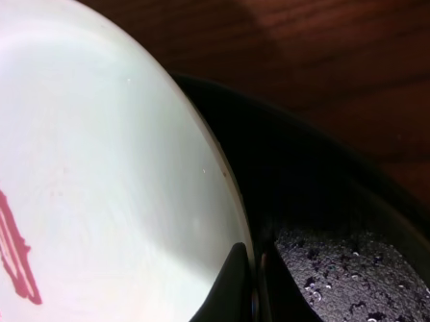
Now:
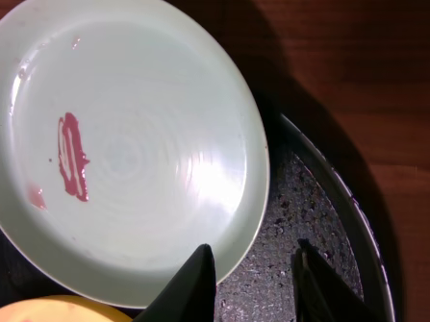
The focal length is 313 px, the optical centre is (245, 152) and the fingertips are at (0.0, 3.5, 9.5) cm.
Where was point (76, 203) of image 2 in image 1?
[30, 306]
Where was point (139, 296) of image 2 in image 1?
out of view
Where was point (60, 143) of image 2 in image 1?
out of view
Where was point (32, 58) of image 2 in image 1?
out of view
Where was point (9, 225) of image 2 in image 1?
out of view
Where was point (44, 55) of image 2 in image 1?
out of view
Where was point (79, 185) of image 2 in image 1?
[27, 281]
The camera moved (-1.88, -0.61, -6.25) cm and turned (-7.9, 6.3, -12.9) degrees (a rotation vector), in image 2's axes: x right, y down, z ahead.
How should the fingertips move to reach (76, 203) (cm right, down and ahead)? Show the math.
In image 1: (30, 306)
Lens distortion: small
With the camera's turn undone = (30, 306) rotated by (7.9, -6.3, 12.9) degrees = (-39, 210)
Parallax in x = -39 − 76 = -115 px
Pixels from centre = -39 − 245 = -284 px
Depth = (focal length × move right − pixels from centre × move ahead) ÷ parallax = (313 × (-1.88) − (-284) × (-6.25)) ÷ (-115) = (-588.44 − 1775) ÷ (-115) = -2363.44 ÷ (-115) = 20.6 cm
Right of the camera = (x − centre x) × depth ÷ focal length = (76 − 245) × 20.6 ÷ 313 = -11.1 cm
Down from the camera = (y − centre y) × depth ÷ focal length = (203 − 152) × 20.6 ÷ 313 = 3.4 cm
From the fingertips = (right, down, depth) − fingertips = (-11.1, 3.4, 20.6) − (0.0, 3.5, 9.5) = (-11.1, -0.1, 11.1) cm
Is that point where the fingertips would close? no
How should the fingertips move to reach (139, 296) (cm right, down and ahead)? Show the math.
In image 1: out of view, so can't triangulate
Depth ≈ 18.6 cm
Right of the camera = (x − centre x) × depth ÷ focal length = (139 − 245) × 18.6 ÷ 313 = -6.3 cm
Down from the camera = (y − centre y) × depth ÷ focal length = (296 − 152) × 18.6 ÷ 313 = 8.6 cm
From the fingertips = (right, down, depth) − fingertips = (-6.3, 8.6, 18.6) − (0.0, 3.5, 9.5) = (-6.3, 5.1, 9.1) cm
Is that point where the fingertips would close? no
